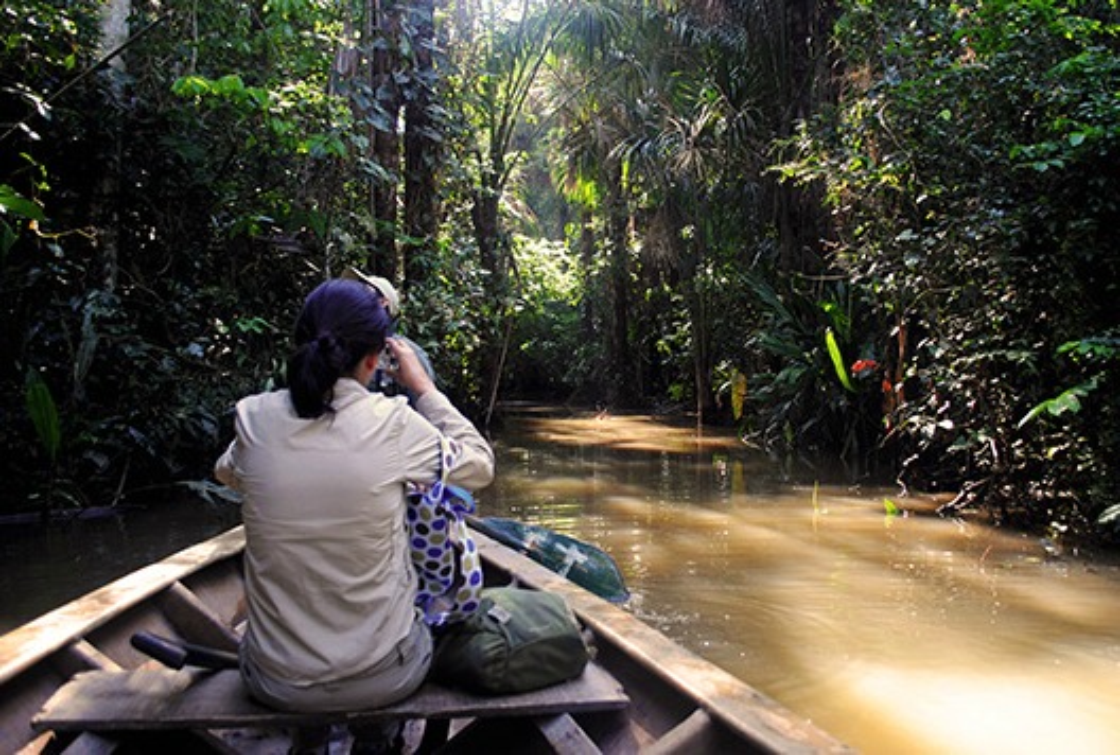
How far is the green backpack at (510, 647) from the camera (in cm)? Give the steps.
Edge pixels: (434, 646), (590, 646)
Physical span: about 38.8 cm
Span in the image = 590 - 434 = 156 px
Focal length: about 940 px
Distance from the camera = focal length * physical span / span in the image = 940 * 38.8 / 156 = 233.8 cm
